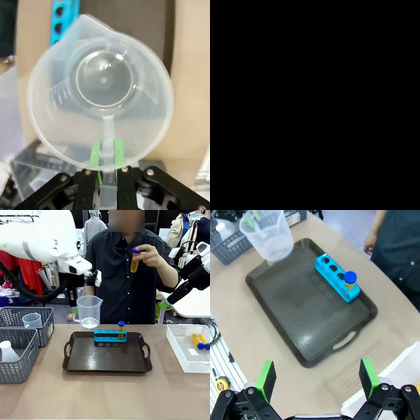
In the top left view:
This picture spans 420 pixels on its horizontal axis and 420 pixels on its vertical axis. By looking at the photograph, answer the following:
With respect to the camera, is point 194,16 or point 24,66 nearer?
point 194,16

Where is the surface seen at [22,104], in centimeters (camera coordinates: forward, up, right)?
(44.2, 0.3, -25.0)

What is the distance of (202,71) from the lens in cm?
35.0

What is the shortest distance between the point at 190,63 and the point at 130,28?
171 mm

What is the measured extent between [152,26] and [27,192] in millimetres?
621

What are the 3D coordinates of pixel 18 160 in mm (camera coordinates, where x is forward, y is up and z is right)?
(357, -146, -225)

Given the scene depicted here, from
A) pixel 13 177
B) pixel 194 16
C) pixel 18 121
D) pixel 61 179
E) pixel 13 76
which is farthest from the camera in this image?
pixel 18 121

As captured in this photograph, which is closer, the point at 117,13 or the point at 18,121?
the point at 117,13

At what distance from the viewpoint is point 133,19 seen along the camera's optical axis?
33.0 cm

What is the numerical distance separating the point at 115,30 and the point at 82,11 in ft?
0.31

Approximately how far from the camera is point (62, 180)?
99 mm

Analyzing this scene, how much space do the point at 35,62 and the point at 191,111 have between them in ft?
1.45

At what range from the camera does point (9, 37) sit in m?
0.43

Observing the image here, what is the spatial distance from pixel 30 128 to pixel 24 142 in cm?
141.8

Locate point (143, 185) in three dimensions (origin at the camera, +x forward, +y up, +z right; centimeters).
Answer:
(9.7, -5.4, 2.7)

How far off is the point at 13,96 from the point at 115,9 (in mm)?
1512

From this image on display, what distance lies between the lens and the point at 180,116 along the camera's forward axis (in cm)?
39.5

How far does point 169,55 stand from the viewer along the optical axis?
12.90 inches

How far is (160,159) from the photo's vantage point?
17.46 inches

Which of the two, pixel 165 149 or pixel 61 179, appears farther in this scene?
pixel 165 149

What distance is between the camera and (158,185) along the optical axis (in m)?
0.09

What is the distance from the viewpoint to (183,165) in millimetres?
442

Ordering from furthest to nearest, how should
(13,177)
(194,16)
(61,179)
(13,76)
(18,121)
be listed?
(18,121) → (13,76) → (13,177) → (194,16) → (61,179)
